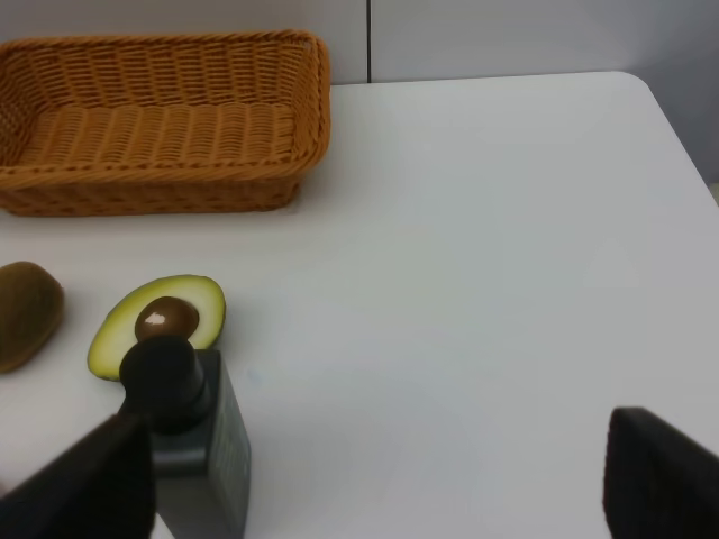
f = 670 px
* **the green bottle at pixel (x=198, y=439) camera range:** 12.0 inches
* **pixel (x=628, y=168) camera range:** 22.9 inches
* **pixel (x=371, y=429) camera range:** 16.4 inches
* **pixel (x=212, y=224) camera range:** 21.5 inches
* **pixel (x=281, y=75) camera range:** 24.8 inches
